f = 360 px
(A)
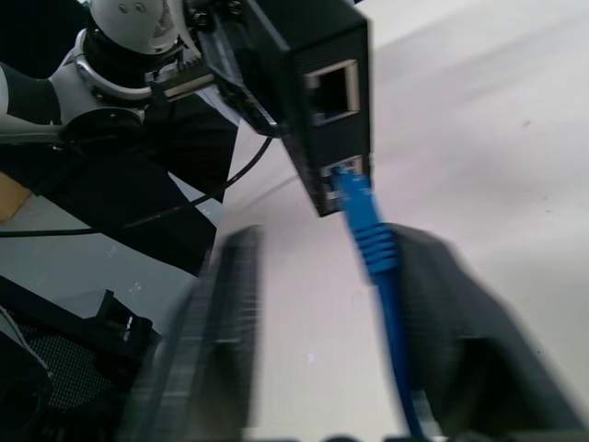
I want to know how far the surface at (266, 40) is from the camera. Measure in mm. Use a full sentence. From the viewpoint of this photo, the surface at (266, 40) is 88 millimeters away.
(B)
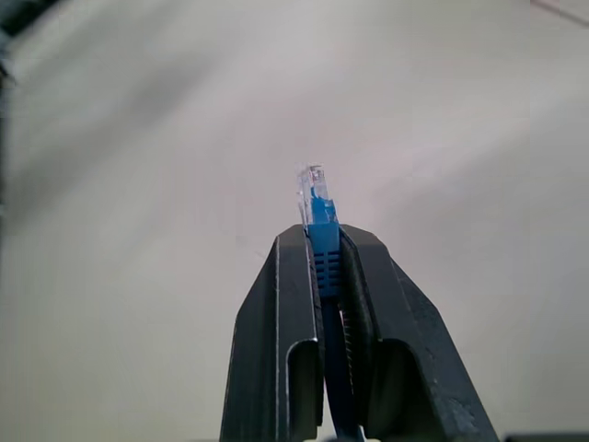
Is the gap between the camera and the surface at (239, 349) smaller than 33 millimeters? no
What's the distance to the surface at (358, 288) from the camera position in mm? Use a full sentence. The range from the camera to the surface at (358, 288) is 69 millimeters.
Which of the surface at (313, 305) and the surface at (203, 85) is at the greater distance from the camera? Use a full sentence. Seen from the camera, of the surface at (313, 305) and the surface at (203, 85) the further one is the surface at (203, 85).
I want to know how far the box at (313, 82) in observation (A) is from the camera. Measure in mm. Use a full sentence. Looking through the camera, the box at (313, 82) in observation (A) is about 83 millimeters away.
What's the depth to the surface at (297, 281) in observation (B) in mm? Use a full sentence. In camera coordinates, the surface at (297, 281) in observation (B) has a depth of 69 millimeters.
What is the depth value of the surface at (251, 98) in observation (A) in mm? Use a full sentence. The distance between the lens and the surface at (251, 98) in observation (A) is 105 millimeters.
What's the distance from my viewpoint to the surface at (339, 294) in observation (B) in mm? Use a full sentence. The surface at (339, 294) in observation (B) lies at roughly 80 millimeters from the camera.
